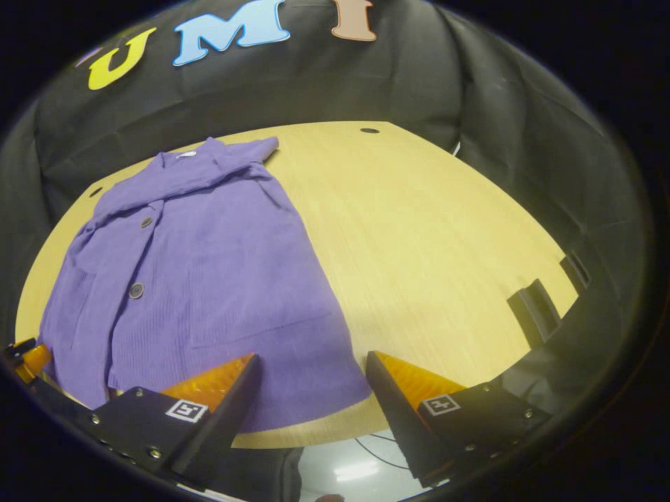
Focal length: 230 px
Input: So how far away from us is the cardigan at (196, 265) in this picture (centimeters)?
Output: 19.2 centimeters
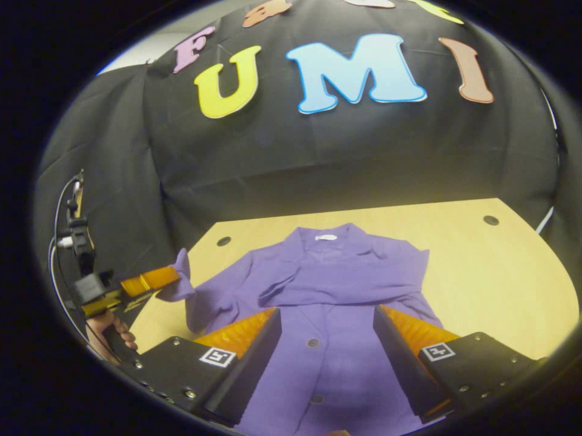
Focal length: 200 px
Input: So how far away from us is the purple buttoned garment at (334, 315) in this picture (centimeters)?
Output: 27.0 centimeters
